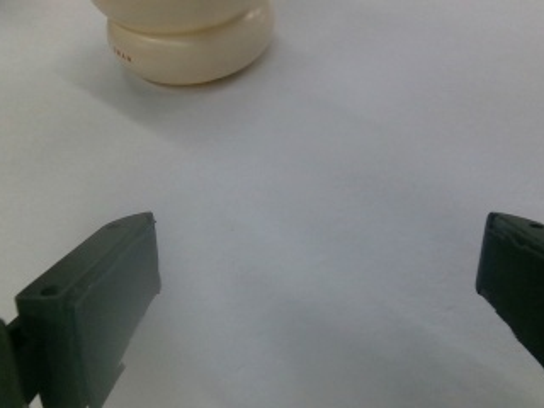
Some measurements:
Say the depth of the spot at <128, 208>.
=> 16.7 cm
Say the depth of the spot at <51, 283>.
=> 6.5 cm
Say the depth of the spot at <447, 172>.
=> 16.5 cm
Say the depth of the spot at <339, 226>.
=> 15.2 cm
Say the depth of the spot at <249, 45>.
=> 21.1 cm
